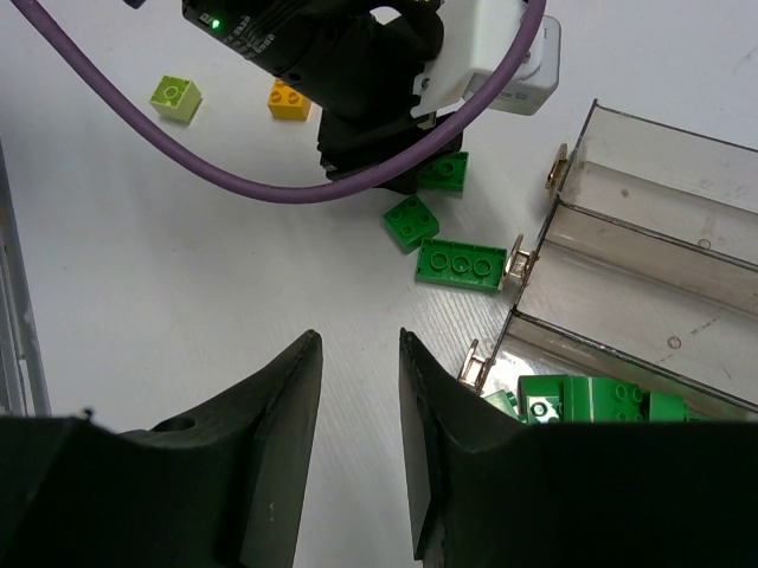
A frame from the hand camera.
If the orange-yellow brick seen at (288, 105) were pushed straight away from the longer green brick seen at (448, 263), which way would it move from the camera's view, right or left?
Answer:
left
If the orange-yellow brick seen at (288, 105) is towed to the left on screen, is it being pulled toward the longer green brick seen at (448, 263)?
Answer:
no
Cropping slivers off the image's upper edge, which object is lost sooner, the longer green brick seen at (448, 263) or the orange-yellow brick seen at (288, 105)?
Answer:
the orange-yellow brick
